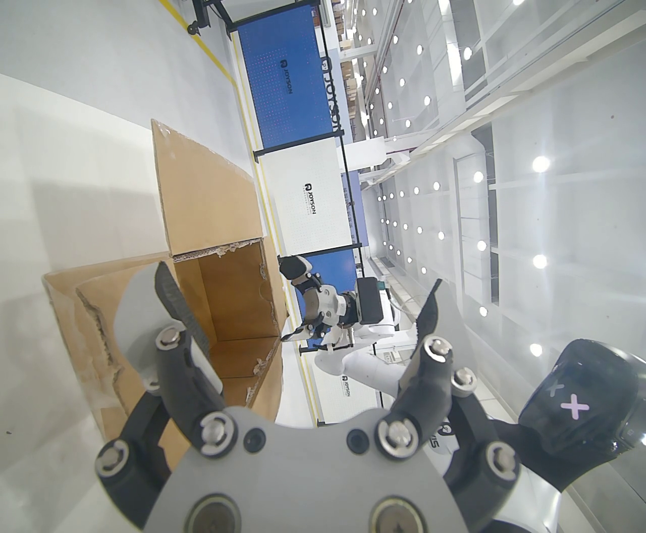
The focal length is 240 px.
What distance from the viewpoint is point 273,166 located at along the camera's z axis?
3.044 meters

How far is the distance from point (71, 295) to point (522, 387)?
6.194m

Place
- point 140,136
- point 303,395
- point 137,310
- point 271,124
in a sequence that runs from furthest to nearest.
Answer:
point 303,395
point 271,124
point 140,136
point 137,310

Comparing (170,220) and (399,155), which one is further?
(399,155)

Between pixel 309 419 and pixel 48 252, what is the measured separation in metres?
4.118

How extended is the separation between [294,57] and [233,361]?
347.7cm

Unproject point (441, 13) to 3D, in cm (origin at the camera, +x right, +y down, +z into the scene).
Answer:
(238.3, -460.5, 390.1)

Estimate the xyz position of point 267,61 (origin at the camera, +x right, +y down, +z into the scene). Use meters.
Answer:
(-0.486, -2.471, 2.747)

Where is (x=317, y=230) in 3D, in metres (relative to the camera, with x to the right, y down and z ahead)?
(0.111, -0.532, 3.210)

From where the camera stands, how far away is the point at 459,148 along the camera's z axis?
4968 millimetres

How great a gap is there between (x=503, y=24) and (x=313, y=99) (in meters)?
3.290

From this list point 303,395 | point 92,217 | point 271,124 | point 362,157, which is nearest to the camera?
point 92,217

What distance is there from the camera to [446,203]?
5.641 metres

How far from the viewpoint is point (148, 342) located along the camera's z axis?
0.285 ft

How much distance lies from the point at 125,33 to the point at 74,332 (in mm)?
1817

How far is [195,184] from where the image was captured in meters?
0.244

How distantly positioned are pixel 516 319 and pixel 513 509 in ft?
17.934

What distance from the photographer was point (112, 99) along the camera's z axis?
106.8 cm

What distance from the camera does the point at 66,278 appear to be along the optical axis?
0.238 meters

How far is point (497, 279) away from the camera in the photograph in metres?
4.779

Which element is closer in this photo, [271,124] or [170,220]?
[170,220]

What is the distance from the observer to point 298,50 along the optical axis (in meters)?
2.680

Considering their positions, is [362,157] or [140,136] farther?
[362,157]
